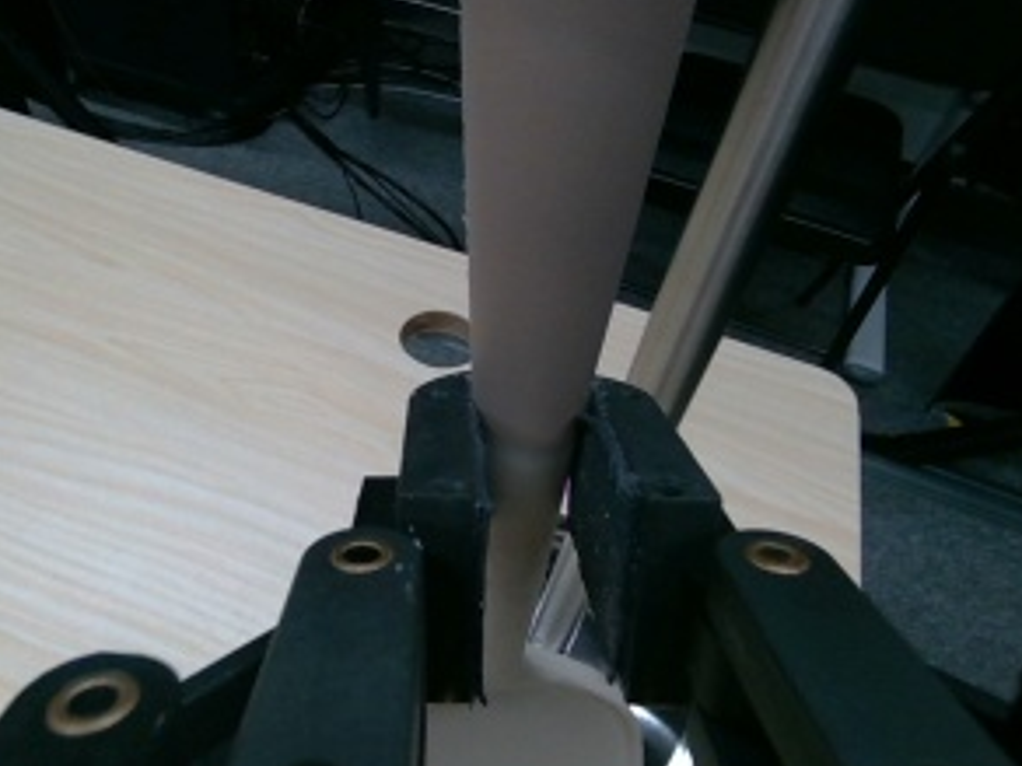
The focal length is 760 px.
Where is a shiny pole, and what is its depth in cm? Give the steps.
Location: (743, 183)
Opposite edges: (707, 172), (768, 197)
Apparent size = √((768 − 707)² + (197 − 172)²) = 66 px
Real size ≈ 1.3 cm
Distance = focal length × real size / apparent size = 760 × 1.3 / 66 = 15.0 cm
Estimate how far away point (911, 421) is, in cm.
138.0
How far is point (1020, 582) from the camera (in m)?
1.14
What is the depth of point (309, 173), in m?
1.76
